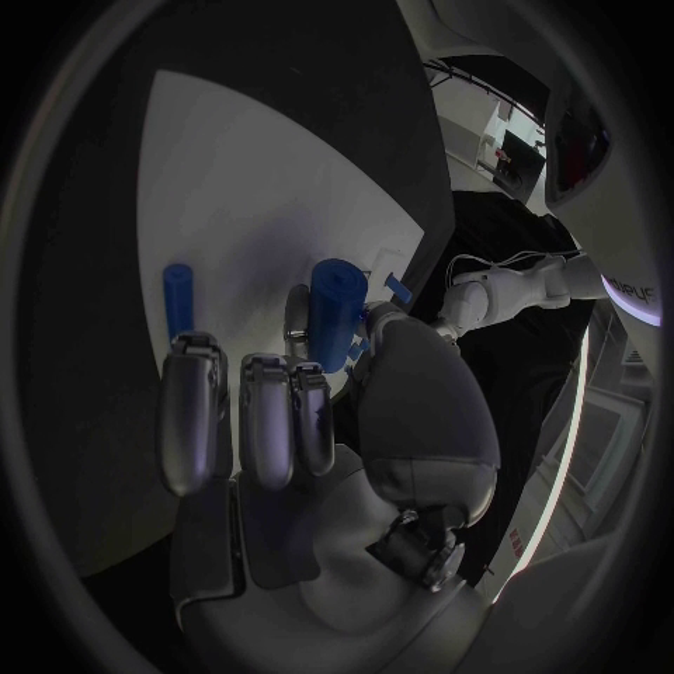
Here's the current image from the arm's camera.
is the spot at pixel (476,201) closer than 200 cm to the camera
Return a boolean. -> true
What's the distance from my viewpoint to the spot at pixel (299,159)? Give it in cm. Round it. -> 8 cm
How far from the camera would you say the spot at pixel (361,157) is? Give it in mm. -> 117 mm
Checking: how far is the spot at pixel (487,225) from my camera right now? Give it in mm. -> 968 mm
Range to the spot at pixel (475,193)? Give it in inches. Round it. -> 40 in
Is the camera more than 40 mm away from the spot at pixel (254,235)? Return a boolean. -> true
